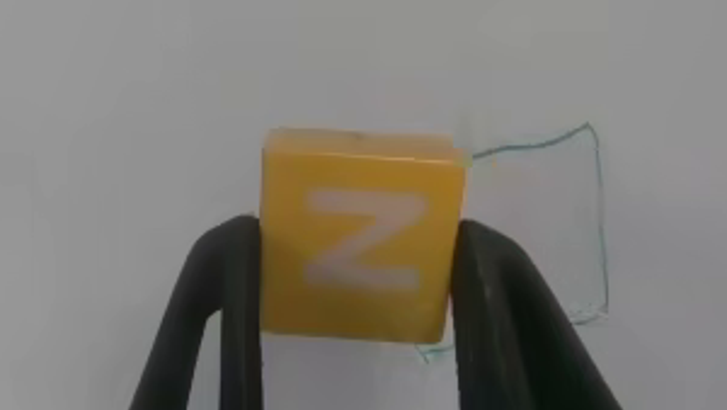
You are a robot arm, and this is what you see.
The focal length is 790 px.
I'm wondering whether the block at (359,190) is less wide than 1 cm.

Nope

